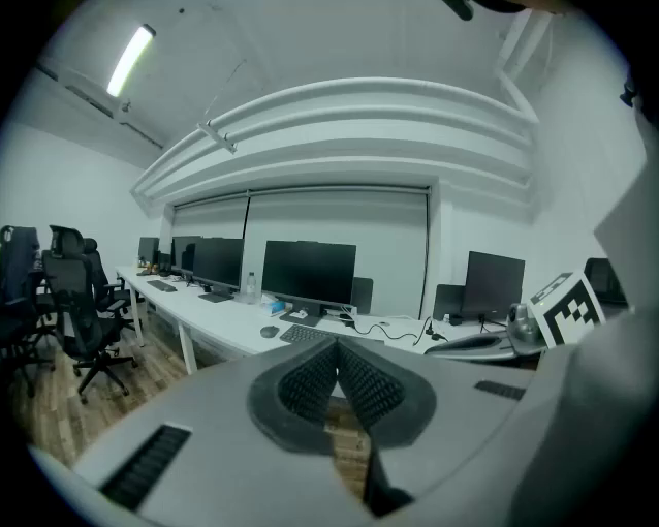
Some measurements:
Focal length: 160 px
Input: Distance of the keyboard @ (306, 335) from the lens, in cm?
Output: ~62.3 centimetres.
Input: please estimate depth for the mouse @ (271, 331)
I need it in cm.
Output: ~61.9 centimetres.
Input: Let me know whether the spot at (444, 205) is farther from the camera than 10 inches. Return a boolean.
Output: True
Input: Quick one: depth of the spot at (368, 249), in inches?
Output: ~49.3 inches.
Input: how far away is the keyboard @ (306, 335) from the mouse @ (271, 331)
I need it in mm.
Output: ~152 millimetres.
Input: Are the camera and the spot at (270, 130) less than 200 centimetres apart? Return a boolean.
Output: True
